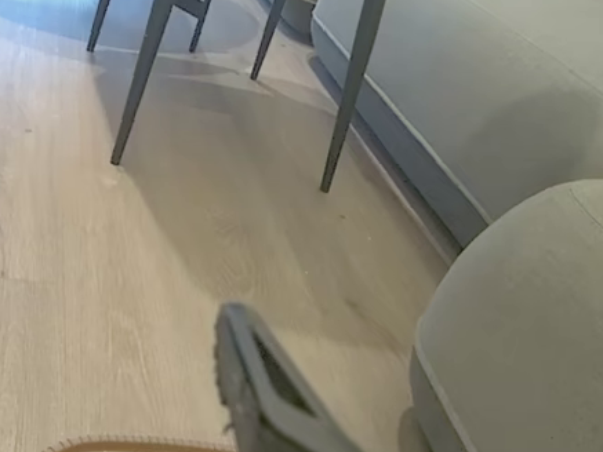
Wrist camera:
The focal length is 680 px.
Between point x=471, y=228 and point x=109, y=223, the one closer to the camera is point x=109, y=223.
Point x=467, y=432 and point x=77, y=244 sit about 524 mm from each other.
Seen from the camera, of point x=467, y=432 and point x=160, y=171 the further one is point x=160, y=171.
Behind point x=77, y=244, at a greater camera distance, sits point x=359, y=59, by 301 mm.
The distance between the lens and point x=108, y=94 is 1290 mm.
The vector from point x=359, y=59 to point x=160, y=171 has a length of 376 mm.
As the crow flies, point x=108, y=94 to point x=109, y=223 is 428 mm.
